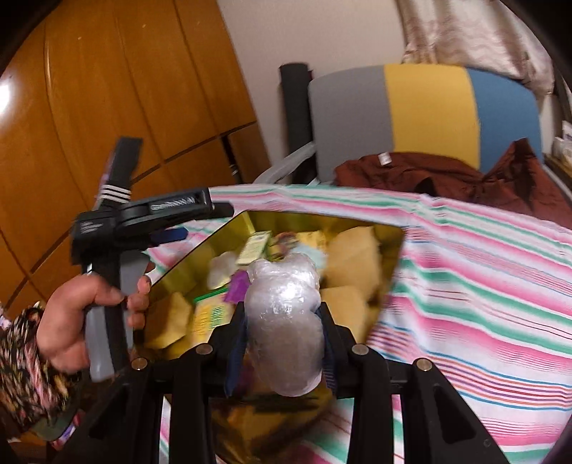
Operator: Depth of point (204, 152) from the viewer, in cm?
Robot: 101.6 cm
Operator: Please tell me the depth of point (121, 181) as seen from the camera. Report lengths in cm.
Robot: 14.3 cm
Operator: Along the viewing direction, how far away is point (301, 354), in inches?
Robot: 3.6 in
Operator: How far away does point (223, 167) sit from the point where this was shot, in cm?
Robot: 114.4 cm
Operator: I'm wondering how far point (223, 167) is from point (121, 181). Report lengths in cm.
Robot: 109.6 cm
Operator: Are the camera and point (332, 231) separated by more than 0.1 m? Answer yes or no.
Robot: Yes
